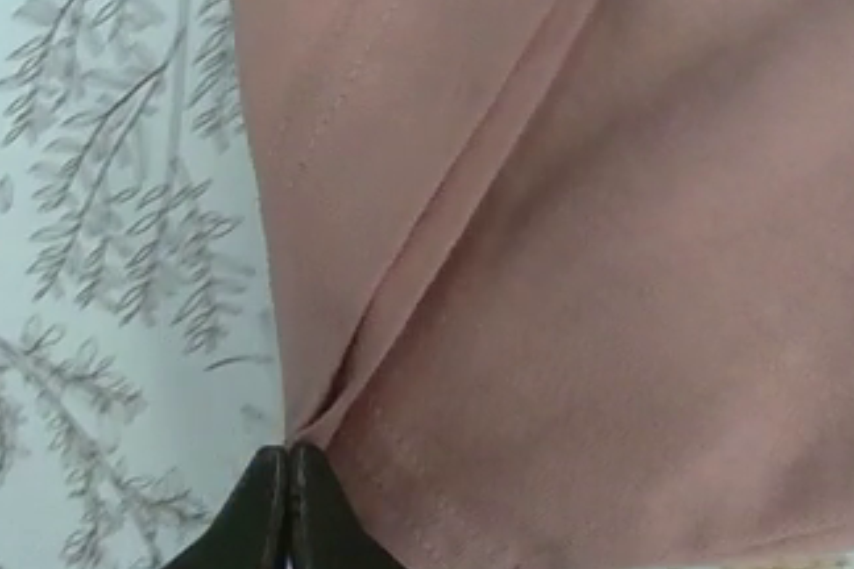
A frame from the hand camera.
Measured left/right from the fingertips, the pink cloth @ x=694, y=32 sits 55 mm to the right.
Ignoring sideways offset, the pink cloth @ x=694, y=32 is ahead of the fingertips along the tool axis by 40 mm.
